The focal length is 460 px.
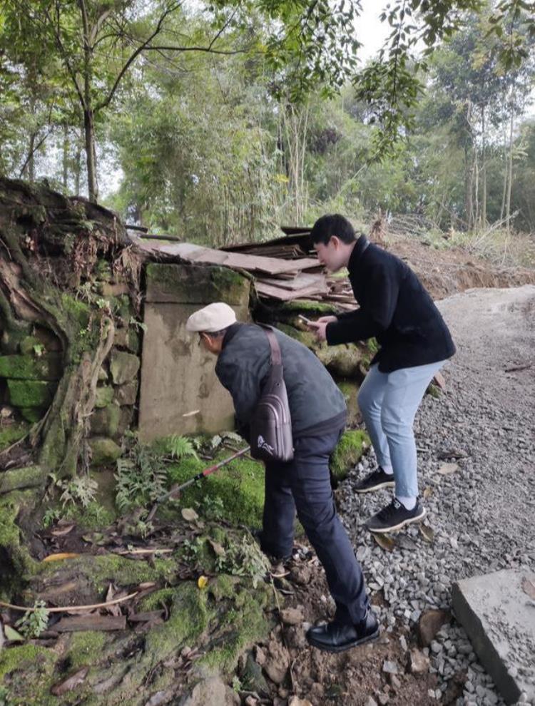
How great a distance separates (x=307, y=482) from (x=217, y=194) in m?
7.91

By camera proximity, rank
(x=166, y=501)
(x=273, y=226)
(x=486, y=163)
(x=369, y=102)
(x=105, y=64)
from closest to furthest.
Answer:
(x=166, y=501), (x=369, y=102), (x=105, y=64), (x=273, y=226), (x=486, y=163)

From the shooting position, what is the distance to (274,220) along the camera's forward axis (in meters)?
9.44

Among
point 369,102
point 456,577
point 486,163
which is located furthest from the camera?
point 486,163

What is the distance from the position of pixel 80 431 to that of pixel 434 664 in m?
2.68

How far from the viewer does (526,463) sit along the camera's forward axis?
12.3ft

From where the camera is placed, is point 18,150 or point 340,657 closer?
point 340,657

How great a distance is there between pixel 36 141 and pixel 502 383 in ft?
36.7

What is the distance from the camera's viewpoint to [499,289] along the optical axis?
9789 mm

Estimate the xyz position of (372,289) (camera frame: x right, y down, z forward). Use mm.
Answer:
(632, -382, 2775)

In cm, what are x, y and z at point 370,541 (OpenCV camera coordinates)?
(70, 128, 312)

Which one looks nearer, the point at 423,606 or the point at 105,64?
the point at 423,606

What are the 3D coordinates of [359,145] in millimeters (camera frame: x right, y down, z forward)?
(3104, -6964, 15430)

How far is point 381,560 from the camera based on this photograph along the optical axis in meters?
2.98

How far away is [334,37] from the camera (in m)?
4.97

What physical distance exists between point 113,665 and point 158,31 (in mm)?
6462

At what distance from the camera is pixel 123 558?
2904 millimetres

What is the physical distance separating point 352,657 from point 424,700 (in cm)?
38

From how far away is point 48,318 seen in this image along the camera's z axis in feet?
11.3

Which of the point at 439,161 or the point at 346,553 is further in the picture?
the point at 439,161

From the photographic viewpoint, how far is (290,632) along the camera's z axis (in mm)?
2596

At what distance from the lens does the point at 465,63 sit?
662 inches

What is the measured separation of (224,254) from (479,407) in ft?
9.94
